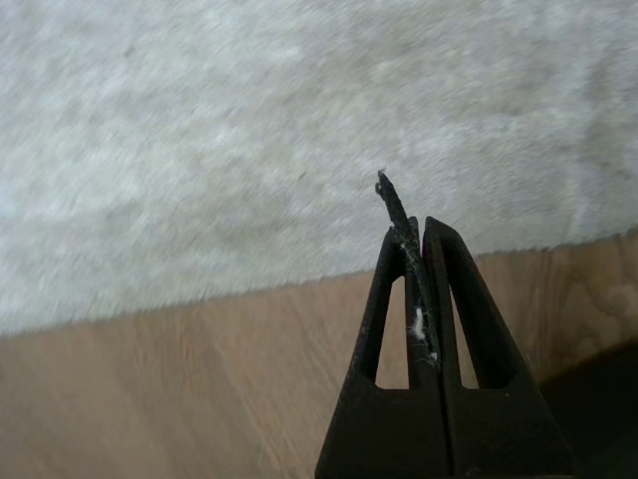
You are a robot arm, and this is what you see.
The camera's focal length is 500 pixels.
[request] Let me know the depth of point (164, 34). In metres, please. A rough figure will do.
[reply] roughly 0.42 m
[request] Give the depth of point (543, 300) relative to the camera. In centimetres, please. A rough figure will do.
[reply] roughly 51 cm
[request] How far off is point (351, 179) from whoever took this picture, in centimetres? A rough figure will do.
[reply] roughly 46 cm
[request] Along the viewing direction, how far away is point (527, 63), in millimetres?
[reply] roughly 393 mm
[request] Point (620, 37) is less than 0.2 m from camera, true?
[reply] no
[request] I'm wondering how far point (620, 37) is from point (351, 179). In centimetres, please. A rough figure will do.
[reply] roughly 25 cm
